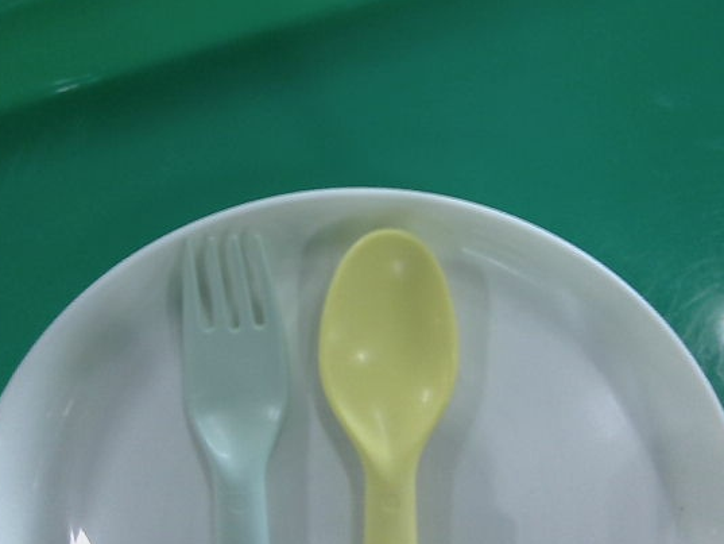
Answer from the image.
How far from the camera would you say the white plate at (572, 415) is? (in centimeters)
Its depth is about 16 cm.
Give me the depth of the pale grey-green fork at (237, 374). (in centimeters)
It's 16 cm away.
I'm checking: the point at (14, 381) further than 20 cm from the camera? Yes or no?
No
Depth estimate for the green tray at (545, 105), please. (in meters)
About 0.16 m.
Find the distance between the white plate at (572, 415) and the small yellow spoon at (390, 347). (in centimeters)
I get 5 cm.
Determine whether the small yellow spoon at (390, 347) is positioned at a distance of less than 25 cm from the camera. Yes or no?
Yes
